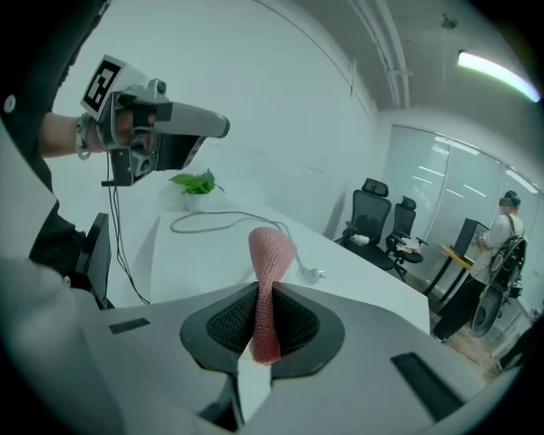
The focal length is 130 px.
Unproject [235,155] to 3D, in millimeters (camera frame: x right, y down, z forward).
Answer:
(-184, -335, 616)

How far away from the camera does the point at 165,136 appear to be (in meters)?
0.116

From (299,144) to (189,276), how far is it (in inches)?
38.56

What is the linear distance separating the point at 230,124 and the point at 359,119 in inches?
67.30

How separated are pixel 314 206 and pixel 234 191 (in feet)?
2.827

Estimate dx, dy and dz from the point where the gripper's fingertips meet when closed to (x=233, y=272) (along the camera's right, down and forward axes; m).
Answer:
(-0.078, 0.066, 0.170)

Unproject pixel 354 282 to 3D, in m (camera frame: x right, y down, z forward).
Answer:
(0.231, 0.170, 0.295)

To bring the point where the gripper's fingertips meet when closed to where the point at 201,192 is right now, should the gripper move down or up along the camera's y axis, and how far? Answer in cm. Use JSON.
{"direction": "up", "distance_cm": 16.9}

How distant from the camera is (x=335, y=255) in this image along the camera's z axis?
414 mm

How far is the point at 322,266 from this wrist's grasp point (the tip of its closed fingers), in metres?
0.300

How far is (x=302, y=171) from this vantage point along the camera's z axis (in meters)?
0.961

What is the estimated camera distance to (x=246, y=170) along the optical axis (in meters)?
0.688

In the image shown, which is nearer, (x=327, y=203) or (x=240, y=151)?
(x=240, y=151)

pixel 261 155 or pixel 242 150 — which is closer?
pixel 242 150

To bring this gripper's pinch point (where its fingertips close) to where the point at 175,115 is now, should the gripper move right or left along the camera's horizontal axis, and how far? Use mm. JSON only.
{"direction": "left", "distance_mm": 86}

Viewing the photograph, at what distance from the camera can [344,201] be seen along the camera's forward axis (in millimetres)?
1757

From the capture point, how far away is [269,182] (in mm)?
810

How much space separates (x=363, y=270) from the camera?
1.148ft

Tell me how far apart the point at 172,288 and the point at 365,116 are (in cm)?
250.1

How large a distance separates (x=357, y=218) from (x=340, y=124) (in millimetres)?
1061

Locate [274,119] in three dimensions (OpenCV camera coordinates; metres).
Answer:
(0.028, -0.603, 0.653)

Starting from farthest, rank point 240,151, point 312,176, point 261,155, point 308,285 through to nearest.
1. point 312,176
2. point 261,155
3. point 240,151
4. point 308,285

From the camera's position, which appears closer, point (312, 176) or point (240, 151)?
point (240, 151)

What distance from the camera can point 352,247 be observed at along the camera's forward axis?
1190 mm

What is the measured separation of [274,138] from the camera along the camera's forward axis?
2.333 ft

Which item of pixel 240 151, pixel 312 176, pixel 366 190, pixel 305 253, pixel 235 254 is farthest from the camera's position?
pixel 366 190

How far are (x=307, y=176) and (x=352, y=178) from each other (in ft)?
3.648
